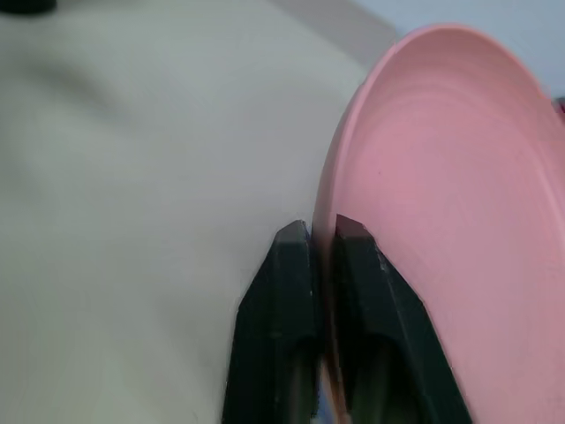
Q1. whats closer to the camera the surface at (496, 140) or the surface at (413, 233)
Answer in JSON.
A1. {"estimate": "surface at (413, 233)"}

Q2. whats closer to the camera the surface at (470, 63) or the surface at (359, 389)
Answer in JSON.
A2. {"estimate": "surface at (359, 389)"}

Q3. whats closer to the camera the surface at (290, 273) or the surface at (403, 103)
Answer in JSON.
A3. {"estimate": "surface at (290, 273)"}

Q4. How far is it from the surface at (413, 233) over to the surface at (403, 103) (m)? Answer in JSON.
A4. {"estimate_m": 0.052}

